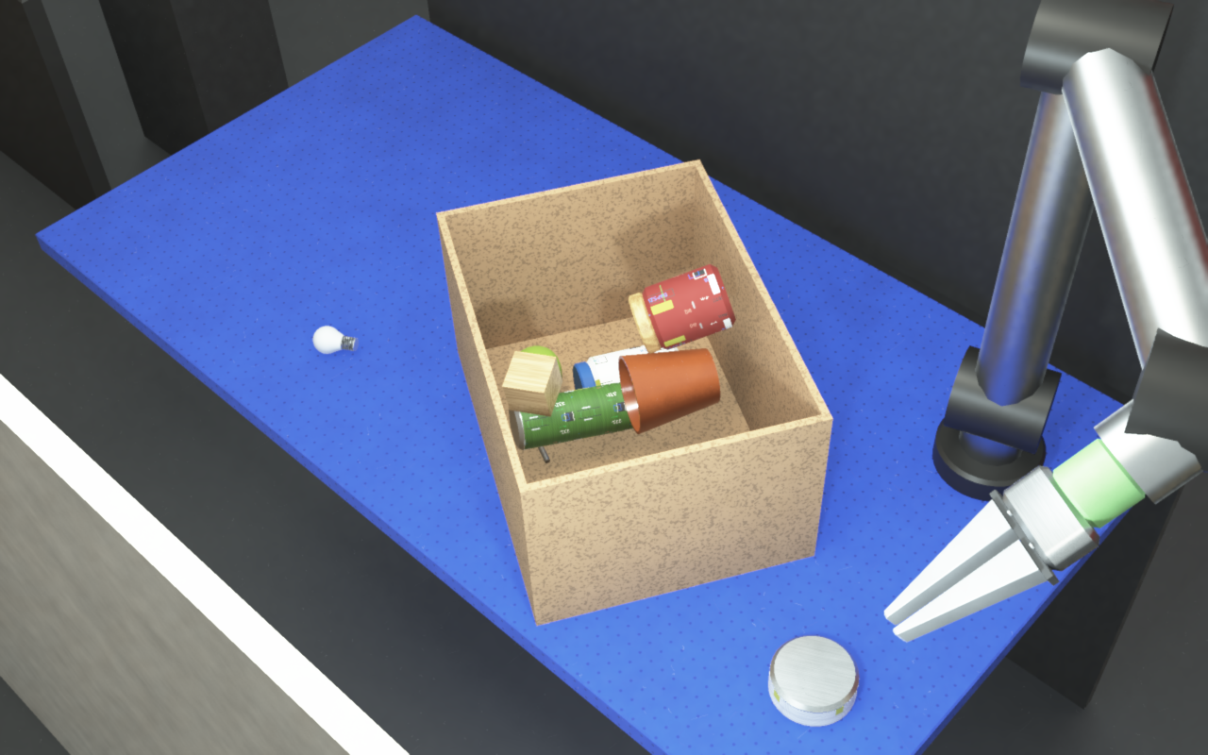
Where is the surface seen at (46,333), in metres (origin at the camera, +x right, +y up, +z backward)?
(-1.038, 0.082, -2.646)

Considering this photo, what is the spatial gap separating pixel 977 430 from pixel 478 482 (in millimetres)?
537

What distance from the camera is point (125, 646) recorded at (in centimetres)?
106.1

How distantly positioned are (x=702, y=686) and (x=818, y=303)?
1.816 ft

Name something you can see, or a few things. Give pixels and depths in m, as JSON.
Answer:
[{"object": "jar", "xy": [682, 309], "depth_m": 1.428}, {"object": "cube", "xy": [532, 383], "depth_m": 1.454}]

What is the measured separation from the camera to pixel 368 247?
1.834m

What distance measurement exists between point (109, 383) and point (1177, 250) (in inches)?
79.01

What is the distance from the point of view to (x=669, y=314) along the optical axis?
4.689 feet

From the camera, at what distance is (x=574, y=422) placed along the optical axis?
1501 mm

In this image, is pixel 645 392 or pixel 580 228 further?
pixel 580 228

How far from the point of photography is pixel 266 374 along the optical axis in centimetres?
168.9

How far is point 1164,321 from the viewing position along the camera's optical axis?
102.0 centimetres

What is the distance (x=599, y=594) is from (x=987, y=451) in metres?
0.439

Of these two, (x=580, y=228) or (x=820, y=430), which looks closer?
(x=820, y=430)

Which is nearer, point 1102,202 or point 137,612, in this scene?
point 137,612

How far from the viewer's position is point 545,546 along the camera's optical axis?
1347 millimetres

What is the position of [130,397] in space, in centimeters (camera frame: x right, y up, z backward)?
(-84.3, -3.6, -253.0)

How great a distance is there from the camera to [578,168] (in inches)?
75.97
